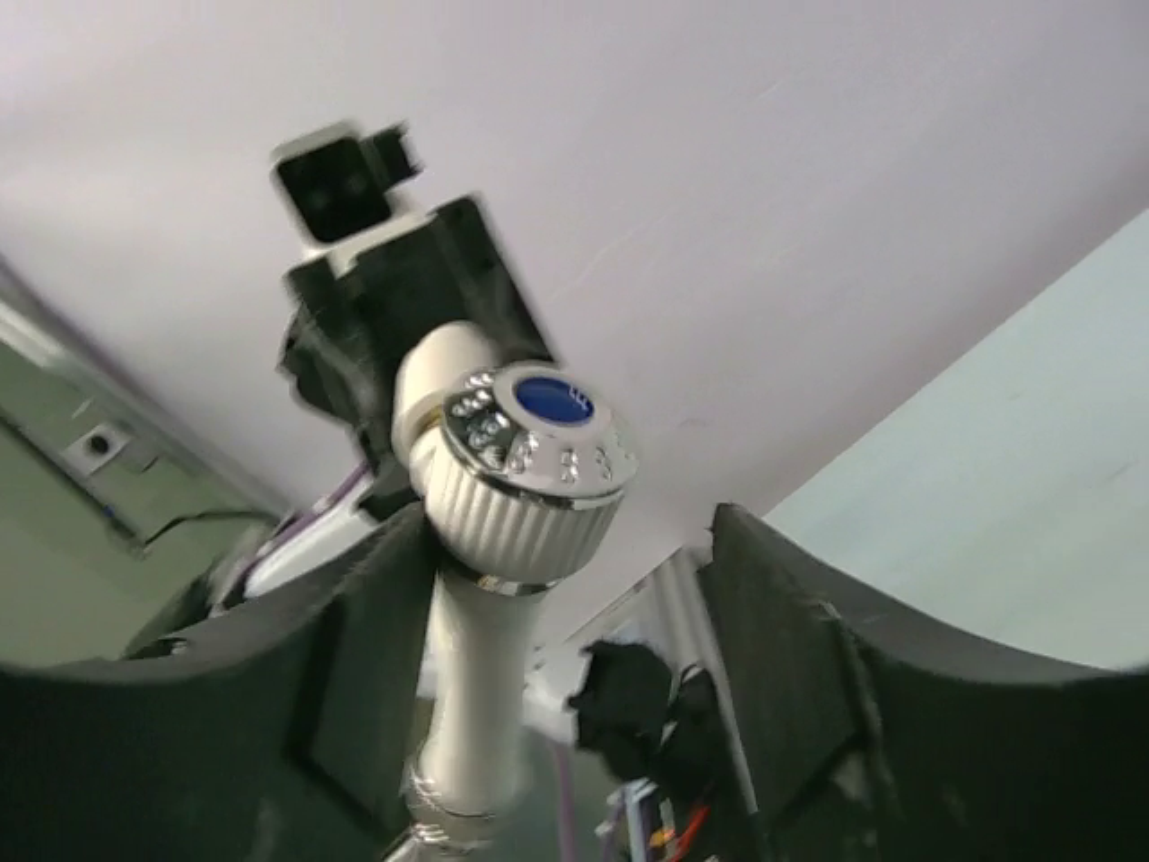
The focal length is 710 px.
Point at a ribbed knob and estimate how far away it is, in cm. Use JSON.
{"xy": [535, 462], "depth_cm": 13.2}
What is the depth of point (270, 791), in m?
0.070
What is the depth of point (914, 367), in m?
0.777
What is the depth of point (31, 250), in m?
0.672
